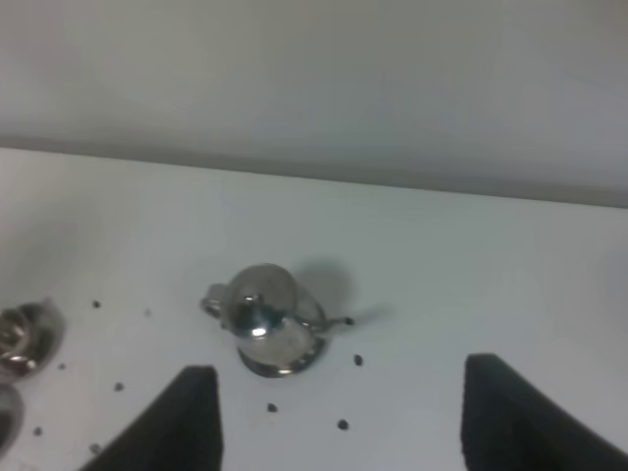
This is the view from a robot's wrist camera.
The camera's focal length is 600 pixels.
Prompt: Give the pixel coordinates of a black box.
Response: Not found.

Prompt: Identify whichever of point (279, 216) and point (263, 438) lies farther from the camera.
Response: Point (279, 216).

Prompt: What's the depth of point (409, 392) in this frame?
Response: 54.2 cm.

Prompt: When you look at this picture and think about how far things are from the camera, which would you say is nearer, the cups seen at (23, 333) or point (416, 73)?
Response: Point (416, 73).

